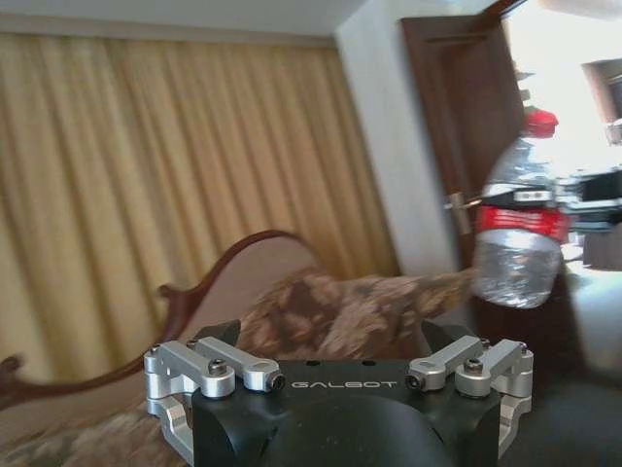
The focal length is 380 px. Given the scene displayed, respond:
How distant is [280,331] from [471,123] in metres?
1.66

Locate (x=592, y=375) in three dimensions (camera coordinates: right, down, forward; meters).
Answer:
(0.317, 0.155, 0.431)

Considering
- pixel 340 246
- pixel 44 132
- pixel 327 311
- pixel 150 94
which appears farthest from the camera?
pixel 340 246

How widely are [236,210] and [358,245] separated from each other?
1.02 m

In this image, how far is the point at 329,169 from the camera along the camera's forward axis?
9.587 feet

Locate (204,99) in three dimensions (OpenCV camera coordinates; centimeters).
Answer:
(-68.8, -88.5, 243.1)

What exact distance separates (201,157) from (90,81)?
694 mm

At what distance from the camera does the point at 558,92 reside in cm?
239.2

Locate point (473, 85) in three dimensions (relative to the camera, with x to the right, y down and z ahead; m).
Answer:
(0.966, -0.921, 2.282)

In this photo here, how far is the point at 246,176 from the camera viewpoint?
2.53 metres

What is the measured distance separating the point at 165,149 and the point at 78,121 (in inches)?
17.84

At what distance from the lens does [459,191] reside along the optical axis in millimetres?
2188

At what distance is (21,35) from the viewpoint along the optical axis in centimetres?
190.4

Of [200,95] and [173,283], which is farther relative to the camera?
[200,95]

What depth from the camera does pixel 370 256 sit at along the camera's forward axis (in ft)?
9.99

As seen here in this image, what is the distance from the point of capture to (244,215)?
2.49m

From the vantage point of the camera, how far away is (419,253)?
8.102 feet

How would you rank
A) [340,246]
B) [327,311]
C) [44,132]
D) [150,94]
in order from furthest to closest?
[340,246] > [150,94] > [44,132] > [327,311]

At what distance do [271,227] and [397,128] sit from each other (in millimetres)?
1010

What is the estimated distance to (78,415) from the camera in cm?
129.0

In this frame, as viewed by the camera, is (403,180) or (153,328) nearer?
(153,328)

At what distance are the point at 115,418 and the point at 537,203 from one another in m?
1.42

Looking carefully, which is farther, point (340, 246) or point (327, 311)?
point (340, 246)
